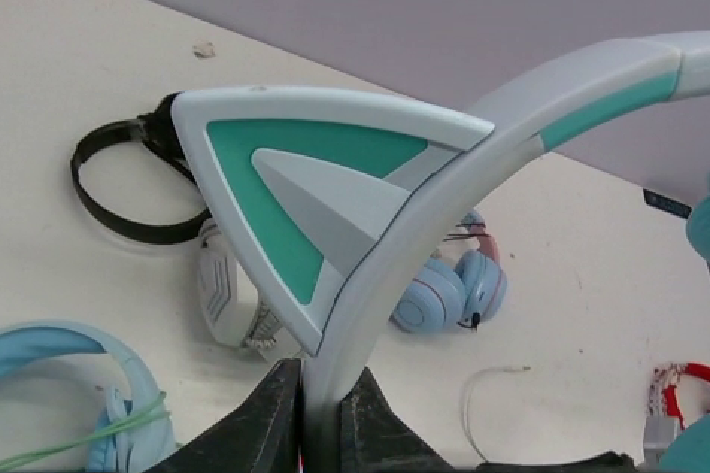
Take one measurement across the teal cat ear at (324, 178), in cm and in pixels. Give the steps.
Actual size ≈ 3.8 cm
Edge pixels: (213, 89), (386, 227)
Size in pixels = √((386 - 213)² + (227 - 89)²) = 221 px
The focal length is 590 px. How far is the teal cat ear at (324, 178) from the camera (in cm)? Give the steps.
Distance from the camera = focal length × actual size / size in pixels = 590 × 3.8 / 221 = 10.1 cm
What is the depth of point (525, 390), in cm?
69.8
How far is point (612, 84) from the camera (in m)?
0.09
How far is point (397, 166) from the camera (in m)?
0.10
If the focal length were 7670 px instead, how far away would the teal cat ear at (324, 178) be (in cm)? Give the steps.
Distance from the camera = focal length × actual size / size in pixels = 7670 × 3.8 / 221 = 131.9 cm
